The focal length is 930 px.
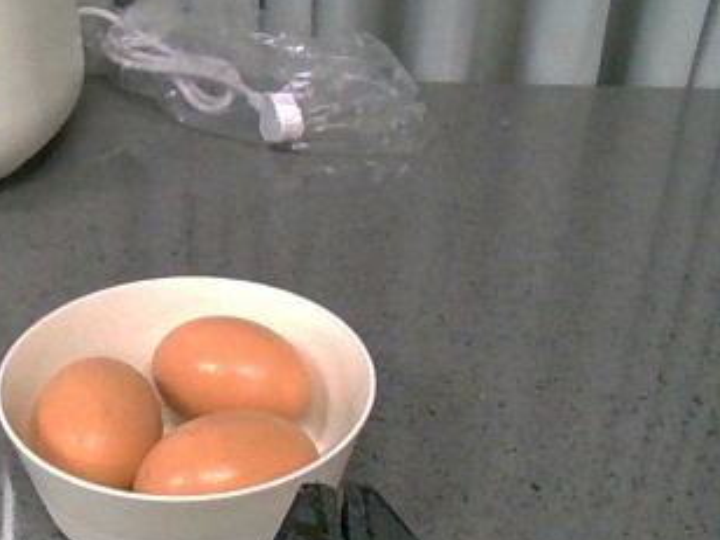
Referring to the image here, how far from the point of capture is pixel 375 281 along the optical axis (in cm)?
44.7

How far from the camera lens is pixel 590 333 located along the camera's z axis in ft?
1.372

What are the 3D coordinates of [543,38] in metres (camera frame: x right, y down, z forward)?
(0.135, -0.174, 0.729)

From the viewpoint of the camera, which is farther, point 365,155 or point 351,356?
point 365,155

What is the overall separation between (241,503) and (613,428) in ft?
0.548

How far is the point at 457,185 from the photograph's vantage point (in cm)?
55.3

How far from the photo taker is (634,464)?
341 mm

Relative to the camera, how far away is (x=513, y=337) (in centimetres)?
41.0

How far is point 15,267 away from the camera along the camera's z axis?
17.09 inches

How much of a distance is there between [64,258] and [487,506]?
24.5 centimetres

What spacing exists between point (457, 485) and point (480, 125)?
37.2cm

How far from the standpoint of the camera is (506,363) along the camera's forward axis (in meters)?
0.393

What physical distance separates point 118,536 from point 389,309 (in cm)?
19.6

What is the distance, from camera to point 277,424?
279 millimetres

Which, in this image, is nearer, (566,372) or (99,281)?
(566,372)

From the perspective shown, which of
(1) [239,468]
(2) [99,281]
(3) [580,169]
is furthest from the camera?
(3) [580,169]

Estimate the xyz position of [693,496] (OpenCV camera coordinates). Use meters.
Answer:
(0.112, 0.077, 0.328)
